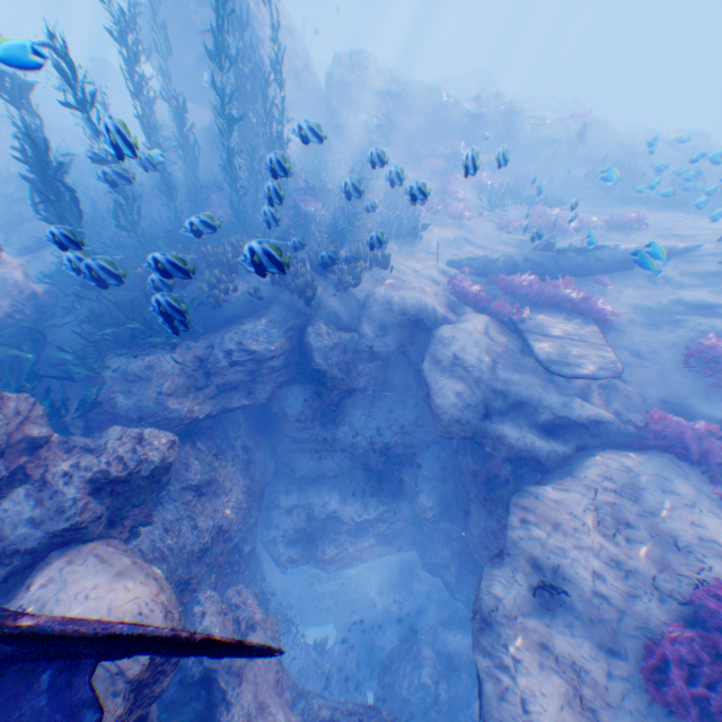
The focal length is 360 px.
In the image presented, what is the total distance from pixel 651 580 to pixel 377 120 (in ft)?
74.0

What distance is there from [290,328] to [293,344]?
17.8 inches

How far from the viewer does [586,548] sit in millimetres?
6512

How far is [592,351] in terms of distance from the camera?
865cm

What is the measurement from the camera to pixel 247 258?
211 inches

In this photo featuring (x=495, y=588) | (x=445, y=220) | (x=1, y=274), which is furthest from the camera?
(x=445, y=220)

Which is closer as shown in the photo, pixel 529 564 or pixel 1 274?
pixel 529 564

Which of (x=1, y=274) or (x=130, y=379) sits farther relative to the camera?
(x=1, y=274)

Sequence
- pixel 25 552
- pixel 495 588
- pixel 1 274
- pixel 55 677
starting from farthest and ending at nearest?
pixel 1 274 → pixel 495 588 → pixel 25 552 → pixel 55 677

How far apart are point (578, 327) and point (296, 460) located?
944 cm

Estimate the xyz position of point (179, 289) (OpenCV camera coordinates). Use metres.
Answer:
(-5.09, -2.01, 10.14)

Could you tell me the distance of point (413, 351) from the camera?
1099cm

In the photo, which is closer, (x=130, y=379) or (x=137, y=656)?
(x=137, y=656)

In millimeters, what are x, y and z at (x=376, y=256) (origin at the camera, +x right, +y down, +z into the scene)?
(492, -3372, 11664)

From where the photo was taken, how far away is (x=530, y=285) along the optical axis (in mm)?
11484

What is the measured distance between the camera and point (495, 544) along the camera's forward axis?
927 cm

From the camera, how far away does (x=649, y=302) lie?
426 inches

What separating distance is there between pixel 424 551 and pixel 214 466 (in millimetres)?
7769

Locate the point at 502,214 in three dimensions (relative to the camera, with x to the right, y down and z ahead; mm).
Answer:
(7059, -7284, 18000)

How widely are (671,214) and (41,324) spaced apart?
79.1ft

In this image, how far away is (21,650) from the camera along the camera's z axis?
2844 mm

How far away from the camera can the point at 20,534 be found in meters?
4.75

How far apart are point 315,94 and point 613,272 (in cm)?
1988
